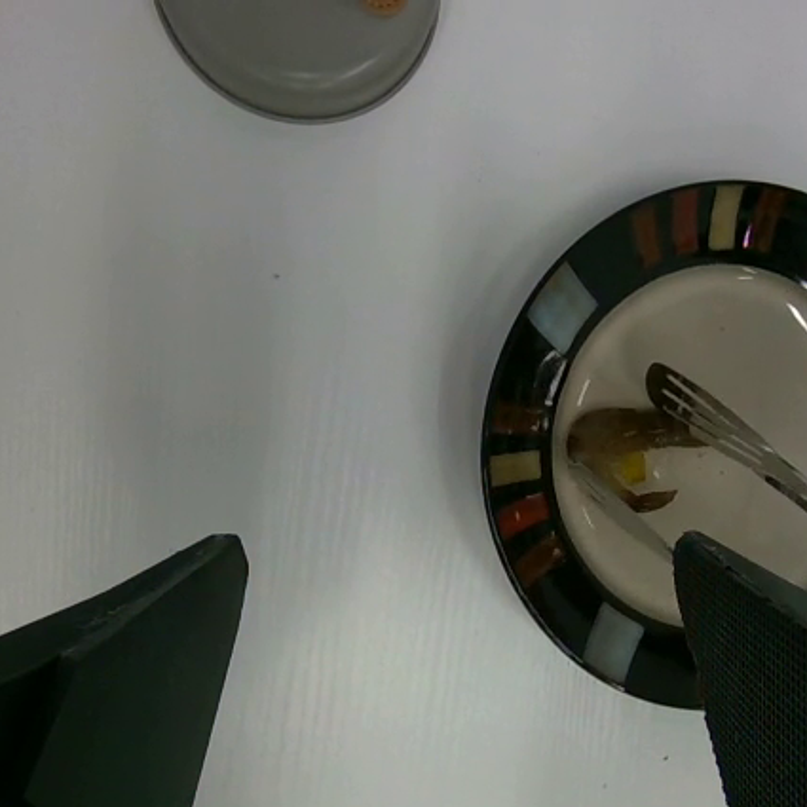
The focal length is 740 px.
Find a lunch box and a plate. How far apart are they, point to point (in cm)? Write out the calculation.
Lunch box: pixel (297, 48), depth ≈ 27.1 cm
Plate: pixel (525, 475), depth ≈ 29.9 cm
Offset in the image plane ≈ 18.0 cm
Depth offset = 29.9 − 27.1 = 2.8 cm
Total distance = √(offset in the image plane² + depth offset²) = √(18.0² + 2.8²) = 18.2 cm
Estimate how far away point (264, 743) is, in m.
0.308
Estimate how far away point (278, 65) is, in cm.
27.1
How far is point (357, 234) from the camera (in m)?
0.298
